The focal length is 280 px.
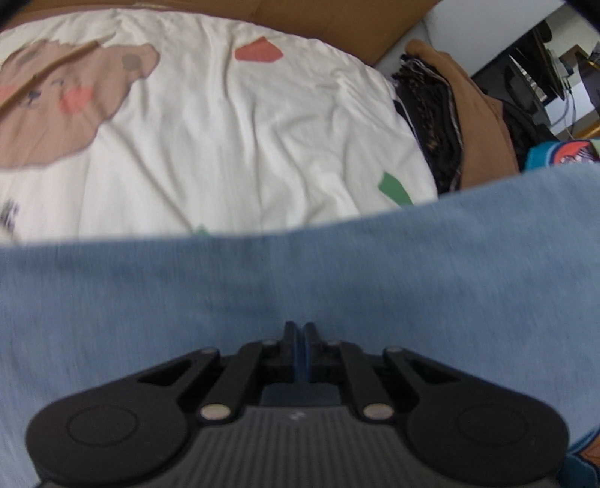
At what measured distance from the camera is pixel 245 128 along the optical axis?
0.723 ft

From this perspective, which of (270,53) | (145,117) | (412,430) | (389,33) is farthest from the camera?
(389,33)

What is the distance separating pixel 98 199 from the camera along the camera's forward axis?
5.72 inches

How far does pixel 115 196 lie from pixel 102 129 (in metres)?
0.07

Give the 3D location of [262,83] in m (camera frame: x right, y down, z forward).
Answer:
(-0.036, -0.197, 0.256)

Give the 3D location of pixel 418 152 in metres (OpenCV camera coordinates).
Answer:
(0.166, -0.149, 0.327)

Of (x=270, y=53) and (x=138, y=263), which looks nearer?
(x=138, y=263)

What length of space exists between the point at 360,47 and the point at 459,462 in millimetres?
553

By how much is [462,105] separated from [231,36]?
317 mm

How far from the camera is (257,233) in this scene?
0.630 ft

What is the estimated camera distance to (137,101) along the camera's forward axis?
0.18 m

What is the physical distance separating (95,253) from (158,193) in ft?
0.20

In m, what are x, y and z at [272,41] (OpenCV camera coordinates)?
(-0.034, -0.318, 0.302)

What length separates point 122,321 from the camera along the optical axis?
123mm

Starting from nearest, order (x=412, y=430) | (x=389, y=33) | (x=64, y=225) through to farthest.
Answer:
1. (x=412, y=430)
2. (x=64, y=225)
3. (x=389, y=33)

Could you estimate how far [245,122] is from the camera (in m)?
0.22

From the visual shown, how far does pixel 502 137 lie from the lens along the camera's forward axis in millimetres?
322

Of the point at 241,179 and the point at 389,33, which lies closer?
the point at 241,179

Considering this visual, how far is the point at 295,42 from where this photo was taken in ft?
1.07

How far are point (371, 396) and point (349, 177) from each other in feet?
0.75

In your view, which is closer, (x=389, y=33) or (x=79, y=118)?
(x=79, y=118)

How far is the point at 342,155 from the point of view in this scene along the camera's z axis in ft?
0.87

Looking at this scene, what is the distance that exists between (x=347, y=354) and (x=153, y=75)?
28.4 cm
